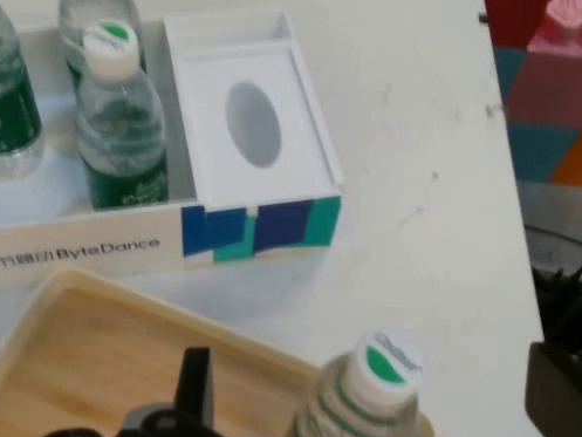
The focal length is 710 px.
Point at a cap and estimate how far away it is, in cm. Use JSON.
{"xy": [111, 43], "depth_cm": 41.5}
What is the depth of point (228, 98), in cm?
55.3
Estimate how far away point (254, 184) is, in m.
0.508
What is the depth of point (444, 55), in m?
0.698
